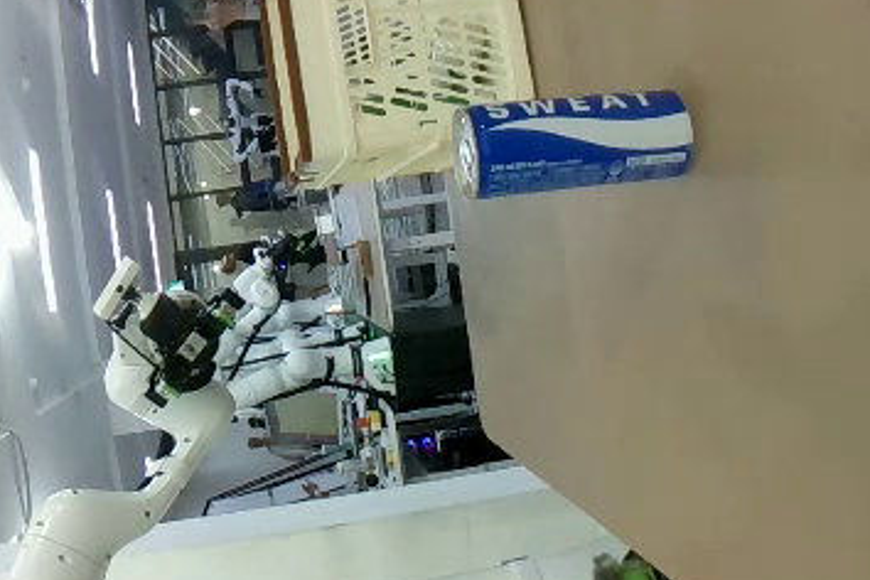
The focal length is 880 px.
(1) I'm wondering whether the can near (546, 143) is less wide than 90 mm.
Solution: yes
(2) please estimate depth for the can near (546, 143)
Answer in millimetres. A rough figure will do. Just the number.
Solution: 457
